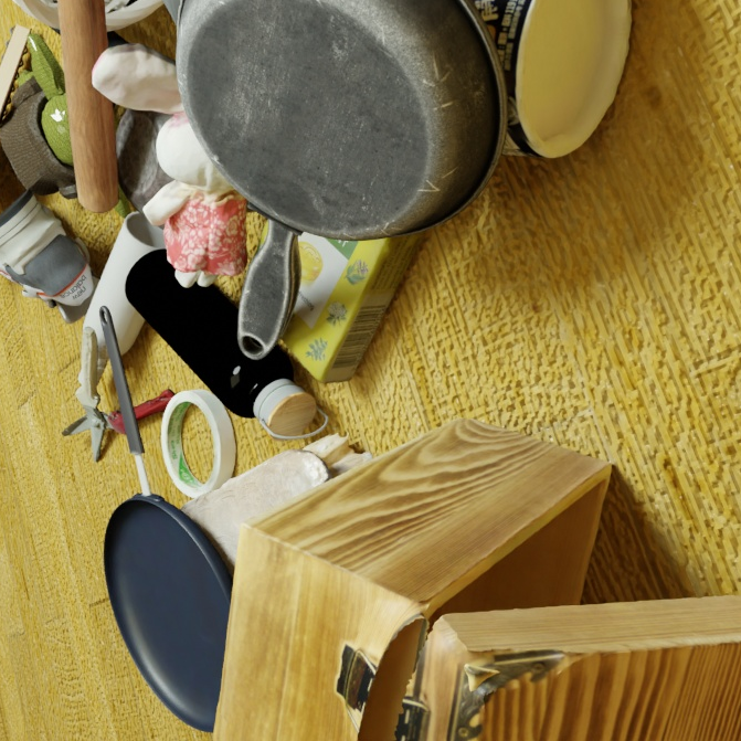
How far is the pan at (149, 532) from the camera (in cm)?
82.1
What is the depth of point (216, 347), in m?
0.770
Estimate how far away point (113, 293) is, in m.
0.916
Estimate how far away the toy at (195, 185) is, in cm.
74.4
